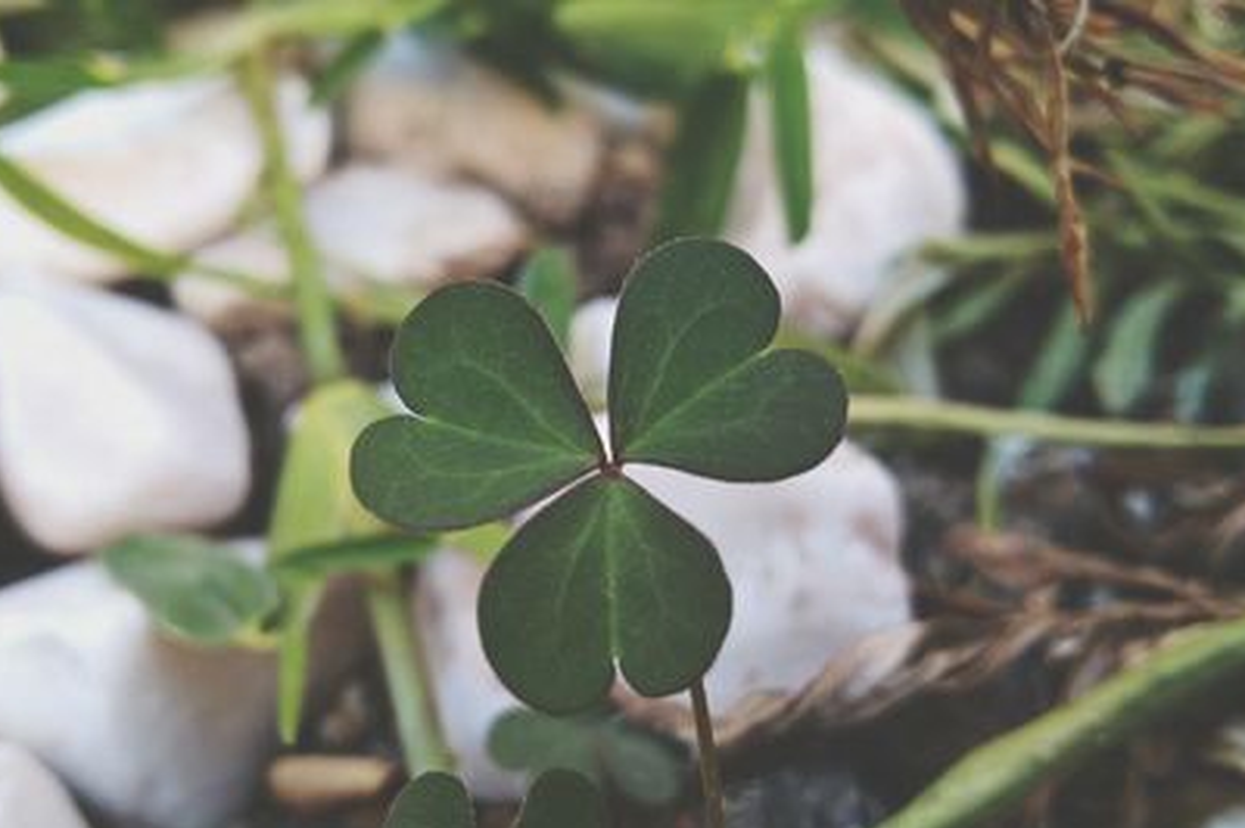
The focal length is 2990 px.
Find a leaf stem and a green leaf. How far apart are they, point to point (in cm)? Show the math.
Leaf stem: at (1047, 424), depth: about 18.8 cm
Green leaf: at (319, 527), depth: about 18.2 cm
Offset across the image: about 4.6 cm
Depth offset = 18.8 - 18.2 = 0.6 cm
Distance = sqrt(offset across the image^2 + depth offset^2) = sqrt(4.6^2 + 0.6^2) = 4.6 cm
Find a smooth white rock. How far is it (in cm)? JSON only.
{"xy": [91, 698], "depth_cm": 17.6}
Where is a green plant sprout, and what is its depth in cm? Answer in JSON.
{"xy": [602, 521], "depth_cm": 14.9}
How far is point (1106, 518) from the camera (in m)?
0.188
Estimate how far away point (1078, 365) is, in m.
0.197
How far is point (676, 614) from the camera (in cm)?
14.7
